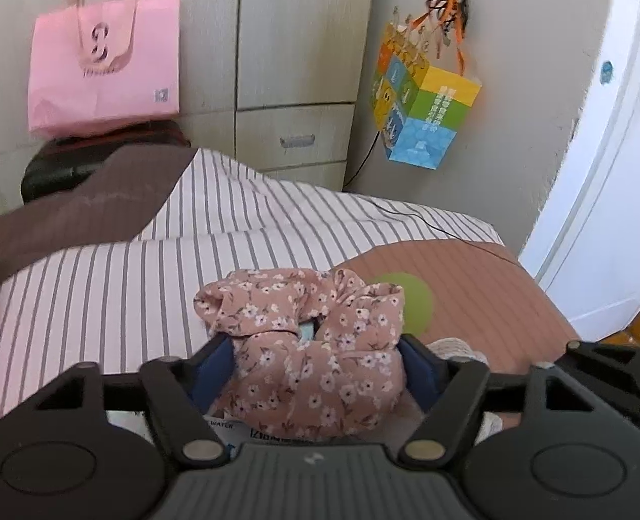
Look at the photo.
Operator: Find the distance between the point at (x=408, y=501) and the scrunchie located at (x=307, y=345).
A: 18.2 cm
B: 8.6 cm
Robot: B
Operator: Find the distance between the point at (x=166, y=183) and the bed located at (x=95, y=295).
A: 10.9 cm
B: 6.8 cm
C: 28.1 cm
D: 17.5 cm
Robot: D
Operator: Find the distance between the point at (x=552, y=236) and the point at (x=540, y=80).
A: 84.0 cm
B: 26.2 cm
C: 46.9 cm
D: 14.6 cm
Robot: B
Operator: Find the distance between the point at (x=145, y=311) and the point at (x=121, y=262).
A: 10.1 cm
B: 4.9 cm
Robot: B
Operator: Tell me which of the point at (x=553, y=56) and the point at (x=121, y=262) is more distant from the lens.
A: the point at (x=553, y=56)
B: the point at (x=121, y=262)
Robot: A
